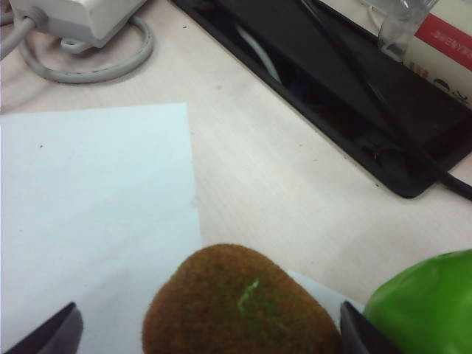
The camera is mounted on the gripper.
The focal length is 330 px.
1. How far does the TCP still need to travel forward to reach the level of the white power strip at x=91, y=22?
~16.9 centimeters
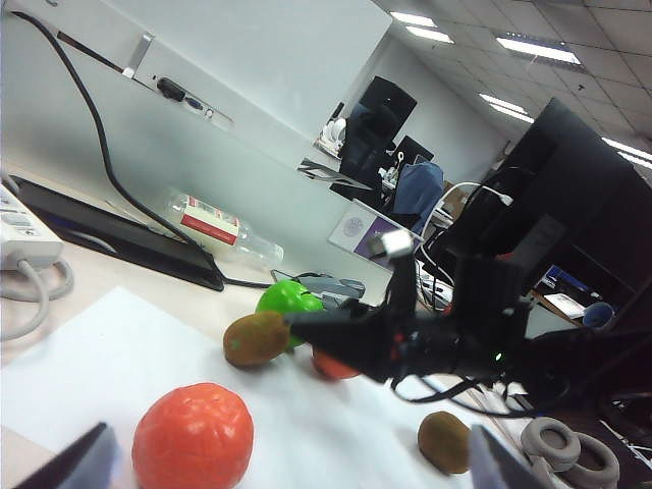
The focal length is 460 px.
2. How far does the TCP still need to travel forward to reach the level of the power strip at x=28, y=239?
~27.4 centimeters
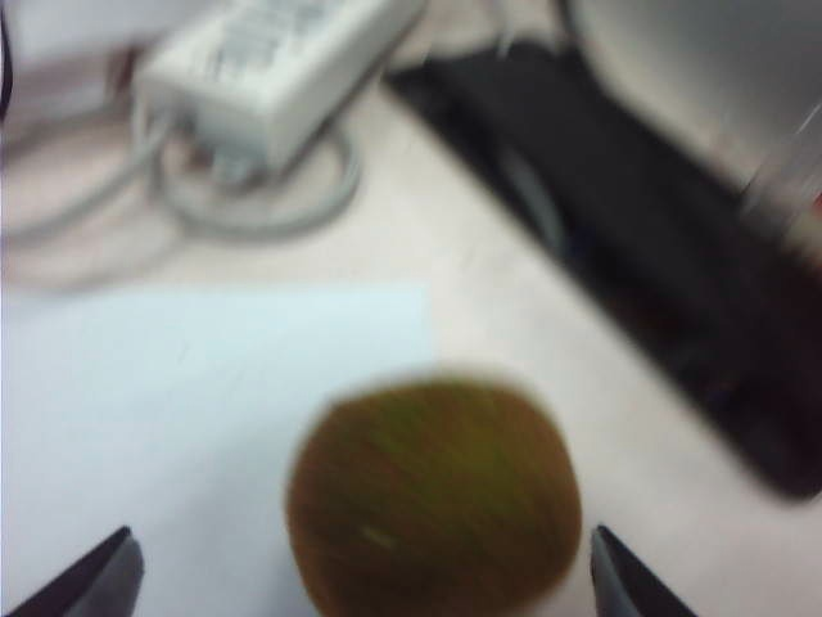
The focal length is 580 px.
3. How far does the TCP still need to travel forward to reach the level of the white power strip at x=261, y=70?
~18.1 centimeters
